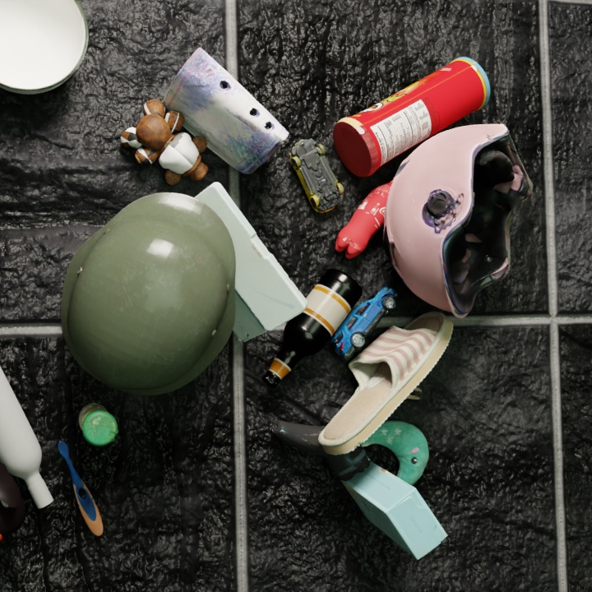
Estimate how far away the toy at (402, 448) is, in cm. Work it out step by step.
Endpoints: (375, 430), (423, 473)
Actual size ≈ 9.0 cm
Apparent size = √((423 - 375)² + (473 - 430)²) = 64 px
Focal length ≈ 750 px
Depth = focal length · actual size / apparent size = 750 · 9.0 / 64 = 105.5 cm
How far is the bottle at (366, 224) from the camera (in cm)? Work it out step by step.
Endpoints: (391, 182), (339, 251)
Actual size ≈ 12.3 cm
Apparent size = √((391 - 339)² + (251 - 182)²) = 86 px
Depth = focal length · actual size / apparent size = 750 · 12.3 / 86 = 107.3 cm
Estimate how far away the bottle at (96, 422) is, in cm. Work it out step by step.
Endpoints: (97, 403), (97, 446)
Actual size ≈ 5.3 cm
Apparent size = 446 - 403 = 43 px
Depth = focal length · actual size / apparent size = 750 · 5.3 / 43 = 92.4 cm
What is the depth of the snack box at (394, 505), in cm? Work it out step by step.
Endpoints: (367, 467), (428, 553)
Actual size ≈ 13.8 cm
Apparent size = √((428 - 367)² + (553 - 467)²) = 105 px
Depth = focal length · actual size / apparent size = 750 · 13.8 / 105 = 98.6 cm
